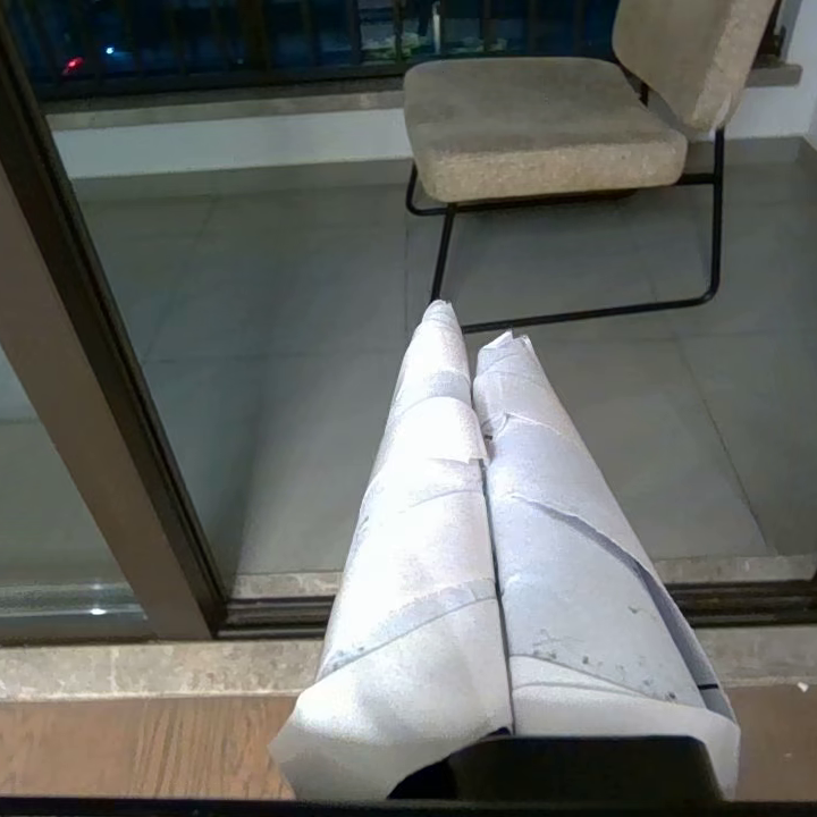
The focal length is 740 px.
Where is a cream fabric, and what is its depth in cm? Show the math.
Position in the image: (528, 126)
Endpoints: (408, 134), (655, 115)
Span in pixels = √((655 − 408)² + (134 − 115)²) = 248 px
Physical span ≈ 52.2 cm
Depth = focal length × physical span ÷ span in pixels = 740 × 52.2 ÷ 248 = 155.8 cm
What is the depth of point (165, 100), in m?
2.122
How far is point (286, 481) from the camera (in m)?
1.399
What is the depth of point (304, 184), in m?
2.210
